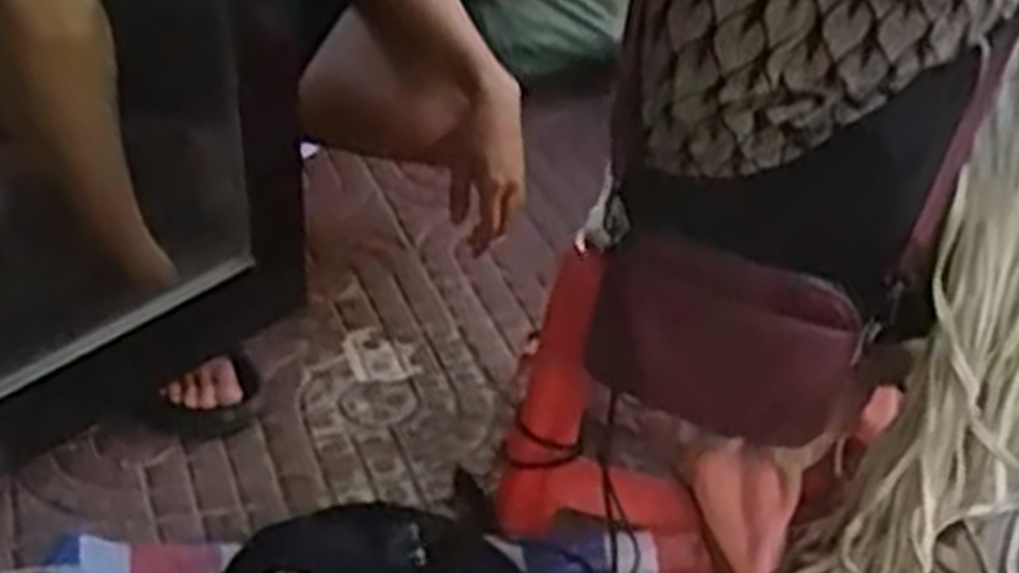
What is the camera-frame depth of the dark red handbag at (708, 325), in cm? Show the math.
Edges: (594, 307), (852, 382)
True size across the view ≈ 19.9 cm
Size in the image = sqrt((852 - 594)^2 + (382 - 307)^2) = 269 px
Focal length ≈ 1320 px
Distance = focal length * true size / size in the image = 1320 * 19.9 / 269 = 97.7 cm
